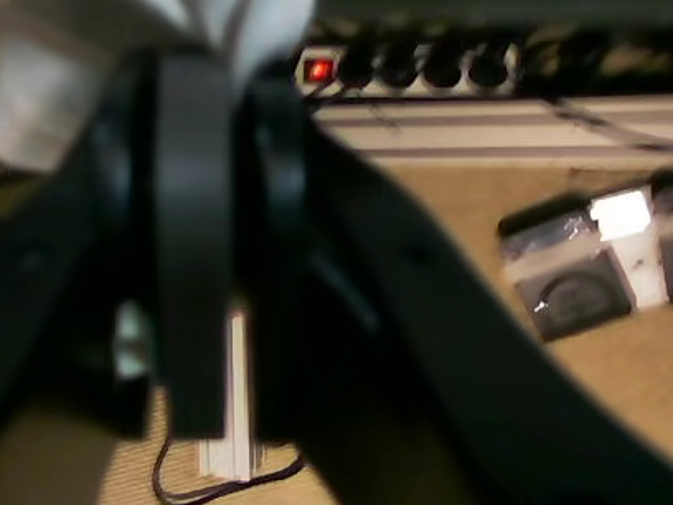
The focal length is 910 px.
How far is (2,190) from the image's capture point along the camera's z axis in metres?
0.48

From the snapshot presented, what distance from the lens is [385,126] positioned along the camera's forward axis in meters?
0.87

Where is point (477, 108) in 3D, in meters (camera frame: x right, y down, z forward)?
(0.127, -0.135, 0.852)

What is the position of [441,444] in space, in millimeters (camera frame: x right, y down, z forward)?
(7, 13, 66)

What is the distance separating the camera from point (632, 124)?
0.83 m

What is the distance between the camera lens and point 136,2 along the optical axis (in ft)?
0.36

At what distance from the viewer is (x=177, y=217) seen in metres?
0.09

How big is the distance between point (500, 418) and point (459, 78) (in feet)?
2.65

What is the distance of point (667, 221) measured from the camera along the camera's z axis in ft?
2.80

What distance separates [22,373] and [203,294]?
2.8 centimetres

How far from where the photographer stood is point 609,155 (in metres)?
0.84

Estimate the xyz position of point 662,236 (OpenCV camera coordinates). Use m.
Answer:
(0.287, -0.017, 0.858)

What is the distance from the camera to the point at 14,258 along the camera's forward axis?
0.08m

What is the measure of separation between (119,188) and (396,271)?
30mm

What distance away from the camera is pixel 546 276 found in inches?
34.82
